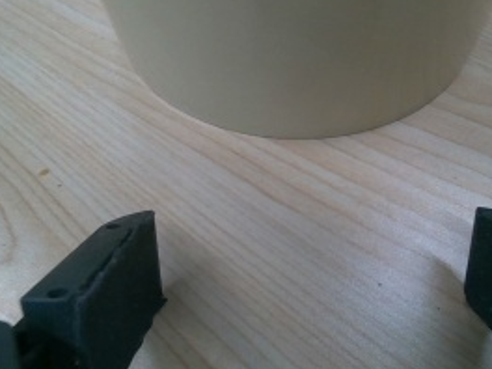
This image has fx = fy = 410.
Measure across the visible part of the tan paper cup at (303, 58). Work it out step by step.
Actual span ≈ 10.5 cm
Endpoints: (131, 58), (464, 58)
Span in pixels = 464 − 131 = 333 px
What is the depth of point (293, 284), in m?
0.10
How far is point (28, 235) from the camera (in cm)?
11.0
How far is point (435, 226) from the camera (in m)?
0.11
